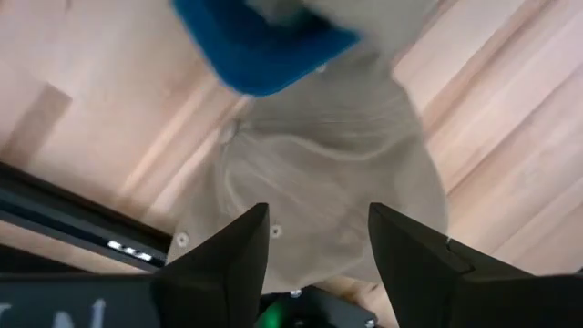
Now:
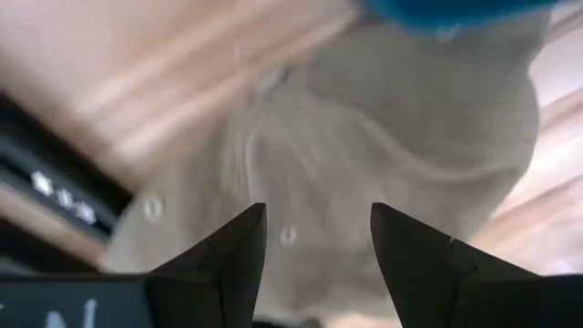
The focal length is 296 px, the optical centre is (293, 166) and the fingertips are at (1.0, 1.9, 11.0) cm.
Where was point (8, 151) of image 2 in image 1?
[88, 231]
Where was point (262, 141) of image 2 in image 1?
[234, 175]
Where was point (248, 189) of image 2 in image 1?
[236, 207]
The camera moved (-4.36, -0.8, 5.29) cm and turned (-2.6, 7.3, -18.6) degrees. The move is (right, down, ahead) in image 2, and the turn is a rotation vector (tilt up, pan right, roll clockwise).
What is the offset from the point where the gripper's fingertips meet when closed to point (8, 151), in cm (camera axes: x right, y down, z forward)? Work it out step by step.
Match in image 1: (88, 231)
Lens distortion: small, but the point shifts too little to triangulate reliably
Estimated depth ≈ 12.7 cm
Right of the camera ≈ -12.4 cm
Down from the camera ≈ -0.7 cm
Offset = (right, down, depth) - fingertips = (-12.4, -0.7, 12.7) - (1.0, 1.9, 11.0) = (-13.4, -2.6, 1.7) cm
If I closed now, would that point be between the fingertips? no
